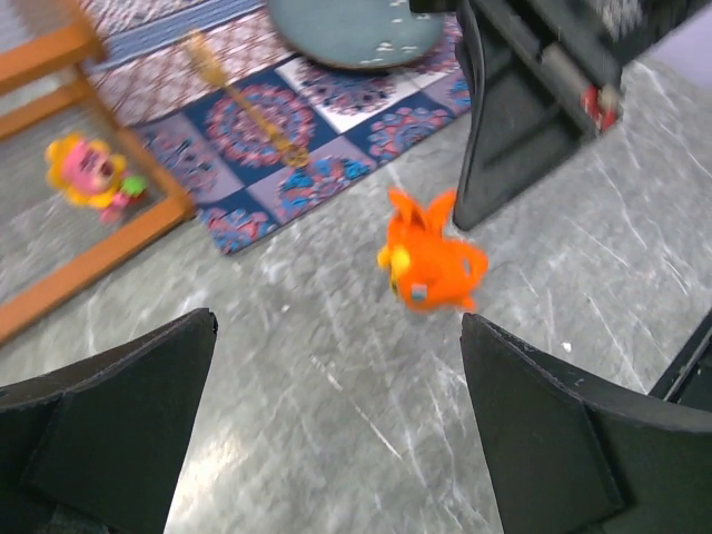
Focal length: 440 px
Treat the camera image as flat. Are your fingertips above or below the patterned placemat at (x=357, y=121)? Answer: below
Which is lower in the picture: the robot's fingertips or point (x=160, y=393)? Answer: point (x=160, y=393)
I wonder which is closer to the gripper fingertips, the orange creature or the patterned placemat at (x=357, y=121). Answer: the orange creature
